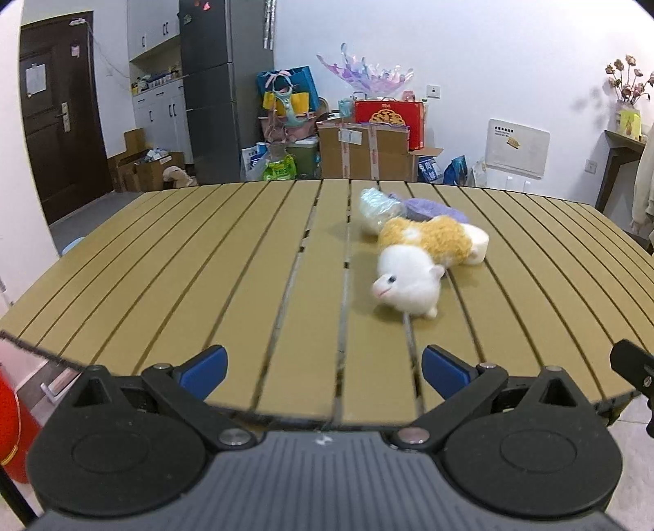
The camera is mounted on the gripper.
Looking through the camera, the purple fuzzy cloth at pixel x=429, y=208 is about 16.9 in away.
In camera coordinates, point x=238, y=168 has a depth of 81.3 in.
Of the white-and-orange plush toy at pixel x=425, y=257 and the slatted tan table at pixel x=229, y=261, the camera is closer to the white-and-orange plush toy.
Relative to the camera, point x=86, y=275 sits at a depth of 14.3 in.
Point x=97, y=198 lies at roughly 99.5 in from the camera.
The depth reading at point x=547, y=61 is 46.7 in.
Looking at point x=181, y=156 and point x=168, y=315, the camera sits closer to point x=168, y=315.
